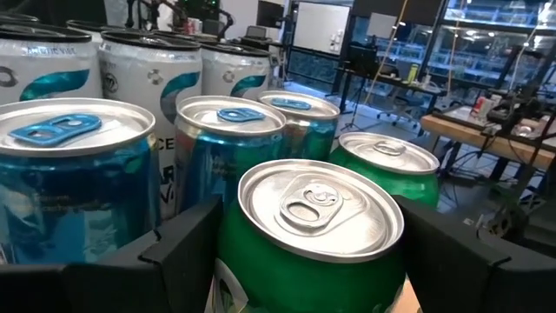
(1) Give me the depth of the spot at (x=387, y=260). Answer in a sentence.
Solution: From where the picture was taken, the spot at (x=387, y=260) is about 8.3 centimeters away.
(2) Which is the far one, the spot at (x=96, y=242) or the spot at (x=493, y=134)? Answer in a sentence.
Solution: Looking at the spot at (x=96, y=242) and the spot at (x=493, y=134), the one further back is the spot at (x=493, y=134).
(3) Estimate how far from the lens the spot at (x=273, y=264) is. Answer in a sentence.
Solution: The range from the camera to the spot at (x=273, y=264) is 8.1 centimeters.
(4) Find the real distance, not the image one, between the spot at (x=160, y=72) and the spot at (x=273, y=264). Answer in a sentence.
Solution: A straight line from the spot at (x=160, y=72) to the spot at (x=273, y=264) would be 11.8 centimeters long.
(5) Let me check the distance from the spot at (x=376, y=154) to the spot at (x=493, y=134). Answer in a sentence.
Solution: The Euclidean distance from the spot at (x=376, y=154) to the spot at (x=493, y=134) measures 165.2 centimeters.
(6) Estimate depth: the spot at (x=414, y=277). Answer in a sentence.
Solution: Along the camera's viewing axis, the spot at (x=414, y=277) is 8.9 centimeters out.
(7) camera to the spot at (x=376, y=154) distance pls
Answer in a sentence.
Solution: The z-distance from the camera to the spot at (x=376, y=154) is 16.0 centimeters.
